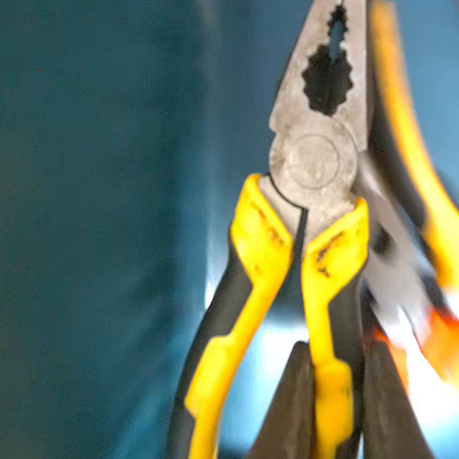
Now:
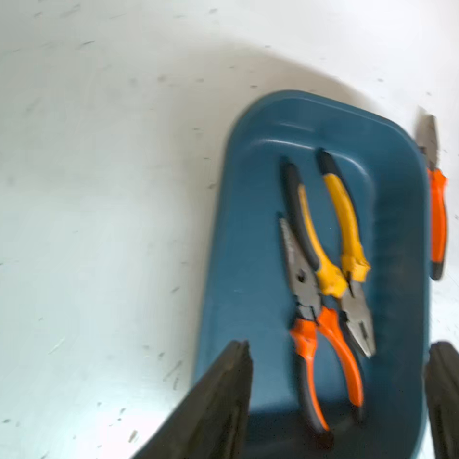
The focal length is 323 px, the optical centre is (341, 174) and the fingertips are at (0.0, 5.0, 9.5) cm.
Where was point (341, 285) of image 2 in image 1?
out of view
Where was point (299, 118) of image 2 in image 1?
out of view
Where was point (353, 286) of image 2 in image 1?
out of view
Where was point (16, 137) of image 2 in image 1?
out of view
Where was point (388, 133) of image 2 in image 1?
out of view
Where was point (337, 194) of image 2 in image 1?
out of view
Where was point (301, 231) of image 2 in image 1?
[377, 121]
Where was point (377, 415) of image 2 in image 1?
out of view
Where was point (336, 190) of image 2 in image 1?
out of view
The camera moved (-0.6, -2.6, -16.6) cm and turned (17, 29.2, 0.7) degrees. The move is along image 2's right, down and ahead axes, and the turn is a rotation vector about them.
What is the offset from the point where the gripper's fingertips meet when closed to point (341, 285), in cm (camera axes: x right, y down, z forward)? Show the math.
Same point in image 1: out of view, so can't triangulate
Depth ≈ 26.1 cm
Right of the camera ≈ 0.0 cm
Down from the camera ≈ 8.4 cm
Offset = (right, down, depth) − fingertips = (0.0, 8.4, 26.1) − (0.0, 5.0, 9.5) = (0.0, 3.4, 16.6) cm
Would closing now pinch that exact spot? no
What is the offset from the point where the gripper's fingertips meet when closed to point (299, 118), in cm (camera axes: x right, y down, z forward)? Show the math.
Same point in image 1: out of view, so can't triangulate
Depth ≈ 23.9 cm
Right of the camera ≈ -3.1 cm
Down from the camera ≈ -3.9 cm
Offset = (right, down, depth) − fingertips = (-3.1, -3.9, 23.9) − (0.0, 5.0, 9.5) = (-3.1, -8.9, 14.4) cm
Would closing now pinch that exact spot? no
